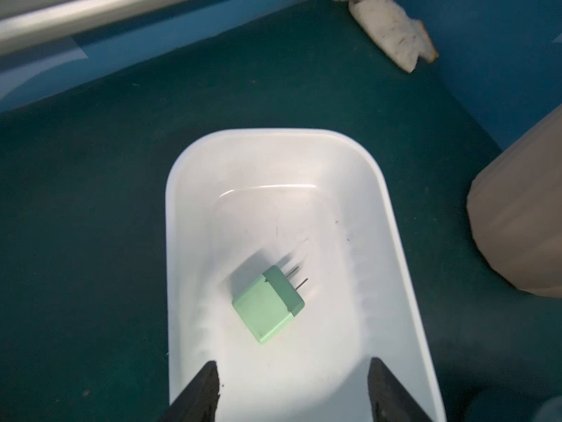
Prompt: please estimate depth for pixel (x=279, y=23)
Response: 30.7 centimetres from the camera.

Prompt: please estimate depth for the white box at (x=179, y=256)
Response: 15.2 centimetres from the camera.

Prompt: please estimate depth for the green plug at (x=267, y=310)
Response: 17.8 centimetres from the camera.

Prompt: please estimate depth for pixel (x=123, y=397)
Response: 17.2 centimetres from the camera.

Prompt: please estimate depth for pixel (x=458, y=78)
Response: 30.8 centimetres from the camera.

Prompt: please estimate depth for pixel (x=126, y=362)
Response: 17.8 centimetres from the camera.

